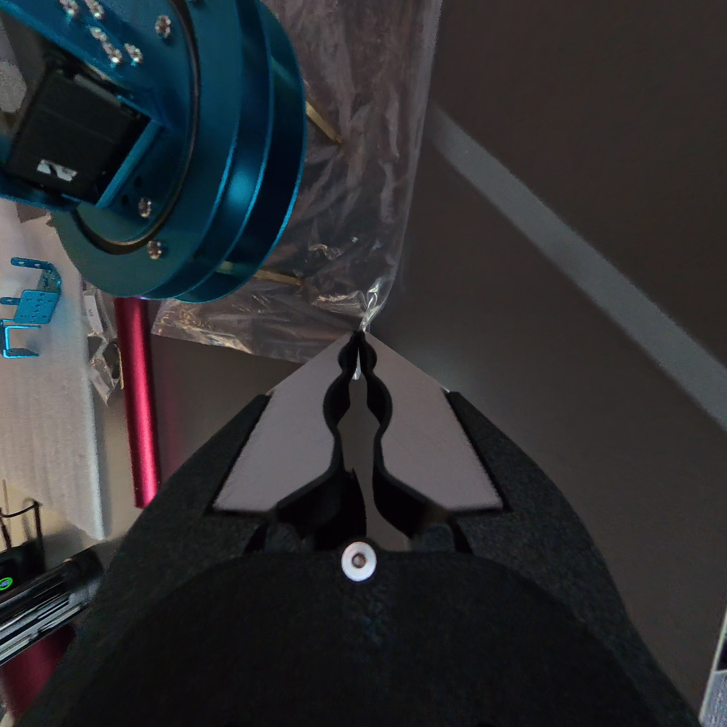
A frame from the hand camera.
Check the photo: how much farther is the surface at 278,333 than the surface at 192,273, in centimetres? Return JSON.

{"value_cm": 8.1}

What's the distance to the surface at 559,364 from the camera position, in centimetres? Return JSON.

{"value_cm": 12.1}

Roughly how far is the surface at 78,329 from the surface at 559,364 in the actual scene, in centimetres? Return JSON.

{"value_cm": 37.7}

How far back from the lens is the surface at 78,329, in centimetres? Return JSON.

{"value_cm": 28.1}

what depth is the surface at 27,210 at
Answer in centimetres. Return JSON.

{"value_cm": 30.5}

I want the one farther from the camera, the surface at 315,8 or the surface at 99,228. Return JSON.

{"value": "surface at 315,8"}

